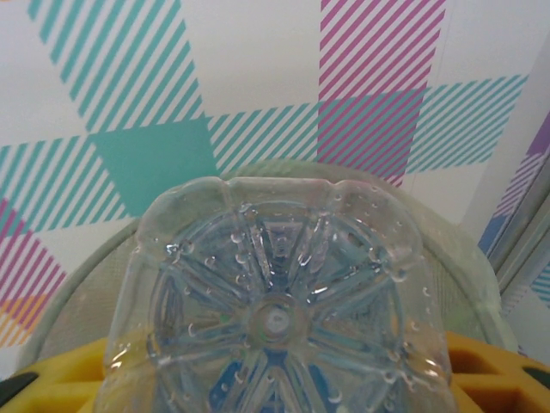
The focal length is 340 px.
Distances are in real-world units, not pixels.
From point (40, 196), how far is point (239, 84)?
0.190 m

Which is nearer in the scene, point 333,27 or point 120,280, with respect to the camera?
point 333,27

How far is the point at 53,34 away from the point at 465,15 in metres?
0.273

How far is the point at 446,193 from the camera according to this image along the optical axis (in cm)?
35.6

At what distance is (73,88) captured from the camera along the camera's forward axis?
0.226 metres

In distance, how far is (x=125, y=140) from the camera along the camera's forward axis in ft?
0.845

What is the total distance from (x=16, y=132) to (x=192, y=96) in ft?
0.421

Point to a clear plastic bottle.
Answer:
(275, 317)

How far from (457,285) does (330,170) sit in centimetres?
11.8

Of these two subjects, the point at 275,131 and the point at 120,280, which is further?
the point at 275,131

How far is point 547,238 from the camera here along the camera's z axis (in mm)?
381

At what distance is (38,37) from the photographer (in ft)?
0.666

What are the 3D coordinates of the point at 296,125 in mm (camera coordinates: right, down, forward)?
(20, -66, 273)

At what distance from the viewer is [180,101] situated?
244mm

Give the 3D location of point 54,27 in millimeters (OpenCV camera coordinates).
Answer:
(-130, -108, 201)

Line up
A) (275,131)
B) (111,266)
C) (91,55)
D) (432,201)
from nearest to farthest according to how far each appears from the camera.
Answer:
1. (91,55)
2. (111,266)
3. (275,131)
4. (432,201)

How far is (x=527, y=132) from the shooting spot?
0.318 metres

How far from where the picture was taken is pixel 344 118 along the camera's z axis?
0.904 feet
